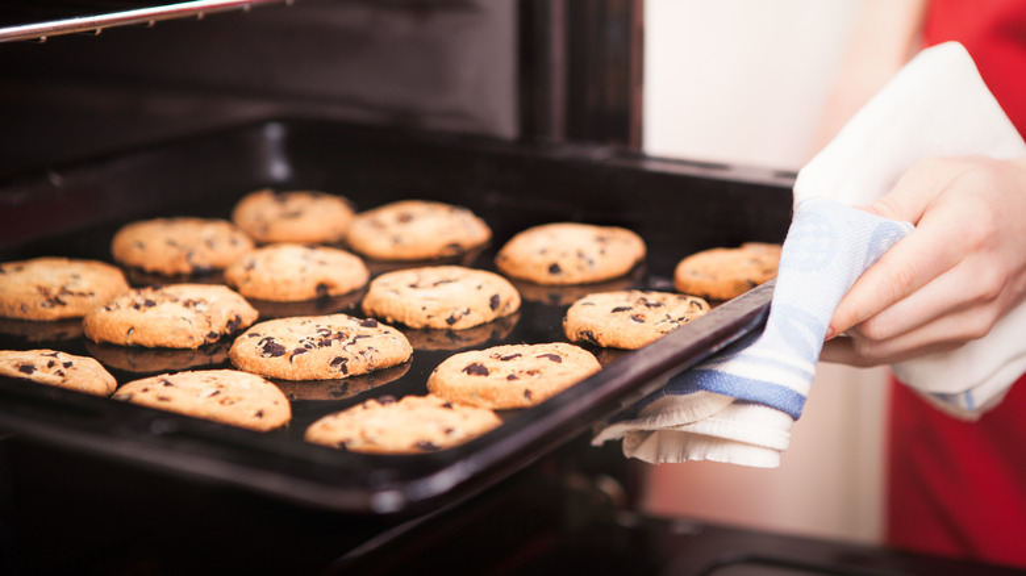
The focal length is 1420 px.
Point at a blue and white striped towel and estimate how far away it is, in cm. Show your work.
Location: (766, 358)
Edges: (671, 460), (874, 216)
Size in the image = √((874 − 671)² + (460 − 216)²) = 317 px
True size ≈ 12.9 cm
Distance from the camera = focal length × true size / size in the image = 1420 × 12.9 / 317 = 57.8 cm
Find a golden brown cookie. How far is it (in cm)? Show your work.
Location: (403, 425)
Edges: (307, 432), (500, 420)
Size in the image = √((500 − 307)² + (432 − 420)²) = 193 px
True size ≈ 7.5 cm
Distance from the camera = focal length × true size / size in the image = 1420 × 7.5 / 193 = 55.2 cm
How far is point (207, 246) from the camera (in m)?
0.802
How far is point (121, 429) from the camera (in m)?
0.478
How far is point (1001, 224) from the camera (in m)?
0.609
